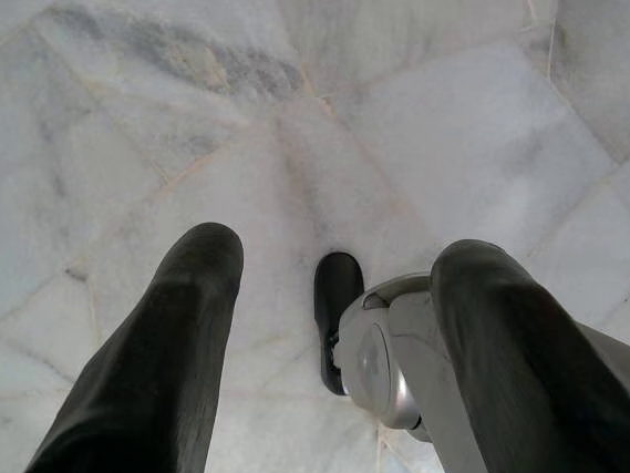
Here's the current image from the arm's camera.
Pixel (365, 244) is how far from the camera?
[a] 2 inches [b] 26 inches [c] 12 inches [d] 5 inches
[b]
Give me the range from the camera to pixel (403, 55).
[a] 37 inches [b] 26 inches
[b]
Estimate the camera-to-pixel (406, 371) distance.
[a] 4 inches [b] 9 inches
[b]
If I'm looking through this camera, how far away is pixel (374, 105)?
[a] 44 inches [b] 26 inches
[b]
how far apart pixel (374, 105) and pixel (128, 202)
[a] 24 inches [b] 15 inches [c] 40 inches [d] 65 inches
[b]
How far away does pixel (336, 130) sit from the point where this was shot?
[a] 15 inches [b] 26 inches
[b]
